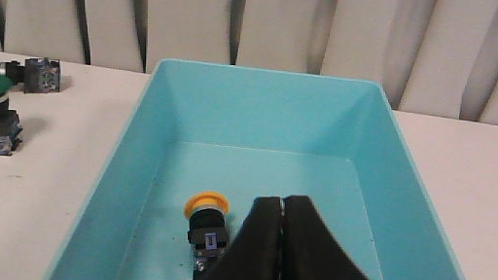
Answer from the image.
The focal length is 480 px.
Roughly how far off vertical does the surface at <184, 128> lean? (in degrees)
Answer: 6
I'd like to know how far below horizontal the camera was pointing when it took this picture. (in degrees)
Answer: 34
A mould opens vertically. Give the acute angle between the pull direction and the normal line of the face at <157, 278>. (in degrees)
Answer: 3
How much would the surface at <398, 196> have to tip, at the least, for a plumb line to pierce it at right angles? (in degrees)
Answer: 87
